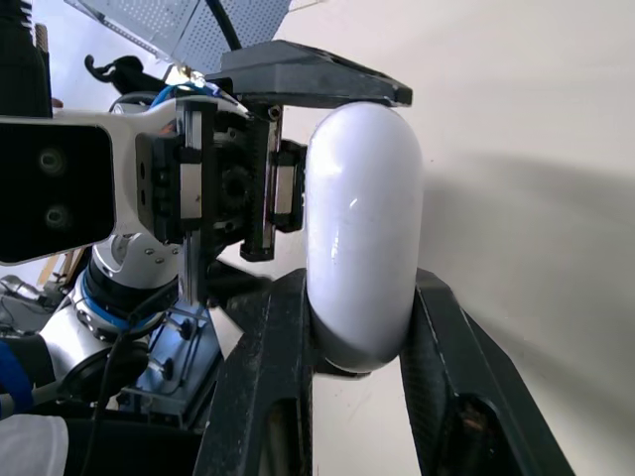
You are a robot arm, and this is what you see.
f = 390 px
- The surface at (x=401, y=328) — depth? Use a full sentence.
- The distance from the camera to the surface at (x=401, y=328) comes out to 74 millimetres.
- Which is more close to camera, the surface at (x=416, y=149) or the surface at (x=558, y=384)? Use a full sentence.
- When the surface at (x=416, y=149) and the surface at (x=558, y=384) are compared by distance to the camera, the closer is the surface at (x=416, y=149).
- Nearer to camera: the surface at (x=101, y=260), or the surface at (x=610, y=184)? Use a full sentence.
- For the surface at (x=101, y=260) versus the surface at (x=610, y=184), closer to the camera is the surface at (x=610, y=184).
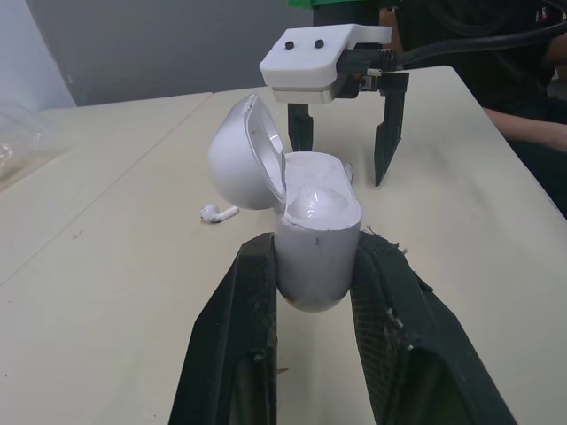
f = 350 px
- The surface at (x=37, y=261) — depth? Use a full sentence.
- The distance from the camera to the surface at (x=37, y=261) comes out to 272 millimetres.
- Which is more close to camera, the surface at (x=298, y=66) or the surface at (x=365, y=77)? Use a full sentence.
- When the surface at (x=298, y=66) and the surface at (x=365, y=77) are compared by distance to the camera, the closer is the surface at (x=298, y=66).
- Nearer to camera: the surface at (x=331, y=255), or the surface at (x=513, y=101)? Use a full sentence.
- For the surface at (x=331, y=255) versus the surface at (x=513, y=101), closer to the camera is the surface at (x=331, y=255).
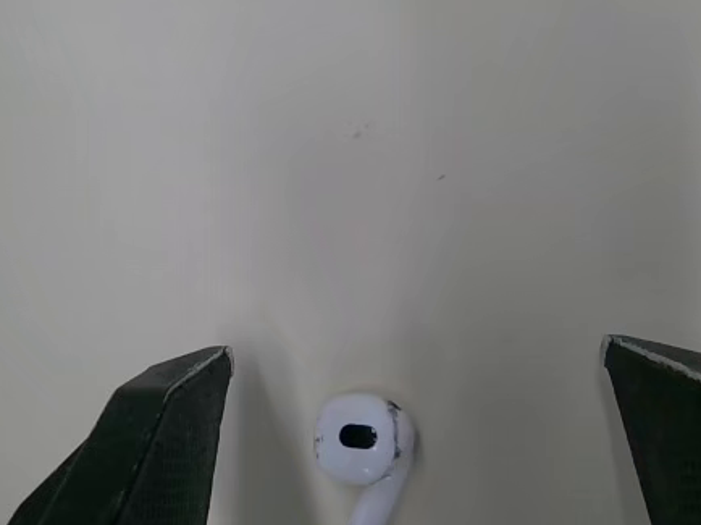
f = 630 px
- The surface at (x=441, y=343) — depth? Use a full sentence.
- The distance from the camera to the surface at (x=441, y=343) comes out to 105 millimetres.
- Which is more close to camera, the surface at (x=364, y=231) or the surface at (x=168, y=467)? Use a full sentence.
- When the surface at (x=364, y=231) and the surface at (x=168, y=467) are compared by distance to the camera, the closer is the surface at (x=168, y=467).
